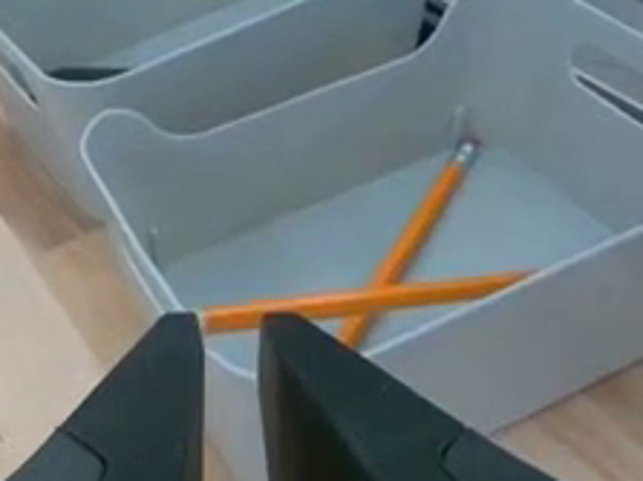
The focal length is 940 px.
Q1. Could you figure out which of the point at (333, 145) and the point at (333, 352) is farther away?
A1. The point at (333, 145)

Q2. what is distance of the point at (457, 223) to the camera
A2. 39.8 centimeters

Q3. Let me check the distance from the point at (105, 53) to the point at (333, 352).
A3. 42.5 centimeters

